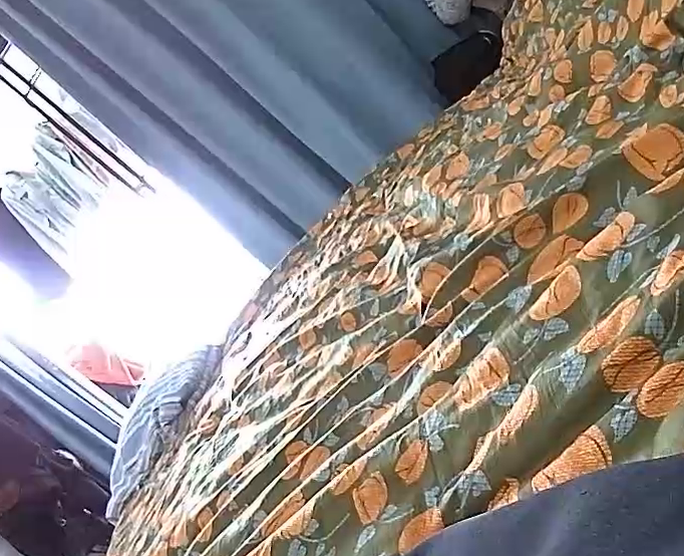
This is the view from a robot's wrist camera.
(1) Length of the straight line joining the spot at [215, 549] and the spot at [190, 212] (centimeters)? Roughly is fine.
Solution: 218
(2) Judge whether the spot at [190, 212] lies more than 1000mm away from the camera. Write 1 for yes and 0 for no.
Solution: 1
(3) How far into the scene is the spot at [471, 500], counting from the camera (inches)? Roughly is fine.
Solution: 13
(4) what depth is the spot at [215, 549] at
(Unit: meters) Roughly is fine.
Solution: 0.61
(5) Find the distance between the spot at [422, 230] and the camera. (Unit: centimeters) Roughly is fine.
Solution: 84
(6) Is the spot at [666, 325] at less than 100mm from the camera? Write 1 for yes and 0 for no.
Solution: 0
